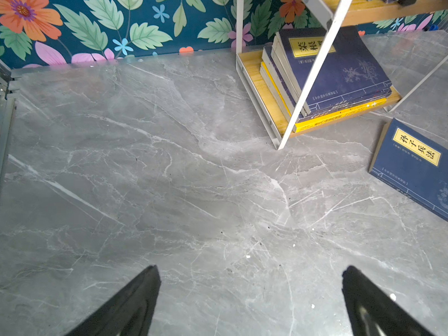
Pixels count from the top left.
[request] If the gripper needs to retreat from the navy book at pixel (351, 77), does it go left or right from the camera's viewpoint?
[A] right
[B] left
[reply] B
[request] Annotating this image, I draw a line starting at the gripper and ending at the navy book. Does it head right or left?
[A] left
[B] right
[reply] B
